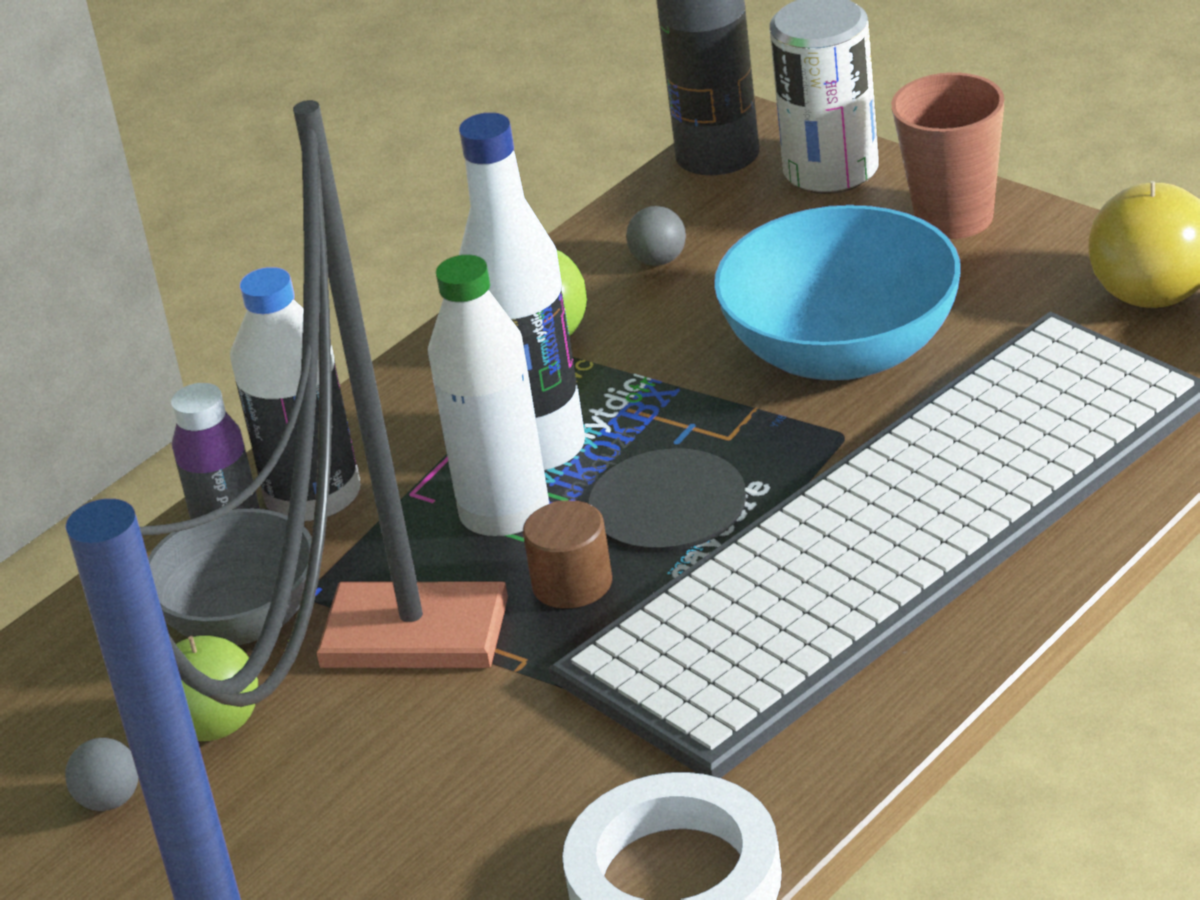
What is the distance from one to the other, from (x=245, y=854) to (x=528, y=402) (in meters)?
0.327

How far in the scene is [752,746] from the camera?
162.3 cm

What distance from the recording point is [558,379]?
1.821m

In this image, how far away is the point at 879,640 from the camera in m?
1.670

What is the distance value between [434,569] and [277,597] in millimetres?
326

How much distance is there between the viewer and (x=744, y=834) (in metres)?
1.547

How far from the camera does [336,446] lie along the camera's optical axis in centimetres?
182.1

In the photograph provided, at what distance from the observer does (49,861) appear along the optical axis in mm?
1627

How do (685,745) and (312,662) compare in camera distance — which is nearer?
(685,745)

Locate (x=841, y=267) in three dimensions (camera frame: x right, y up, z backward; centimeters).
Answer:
(15.7, 11.9, -195.3)

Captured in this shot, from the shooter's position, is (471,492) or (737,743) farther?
(471,492)

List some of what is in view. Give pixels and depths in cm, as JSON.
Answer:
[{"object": "keyboard", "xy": [877, 544], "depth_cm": 173.0}]

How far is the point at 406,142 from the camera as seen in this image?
4.006 meters

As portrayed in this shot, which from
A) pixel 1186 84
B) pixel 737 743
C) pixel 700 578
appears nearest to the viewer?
pixel 737 743

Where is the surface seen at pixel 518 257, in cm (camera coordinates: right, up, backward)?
(-4.8, 11.3, -176.5)

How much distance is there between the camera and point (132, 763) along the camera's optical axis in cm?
164.2

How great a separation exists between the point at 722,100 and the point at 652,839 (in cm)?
65.6

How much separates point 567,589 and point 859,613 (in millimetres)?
171
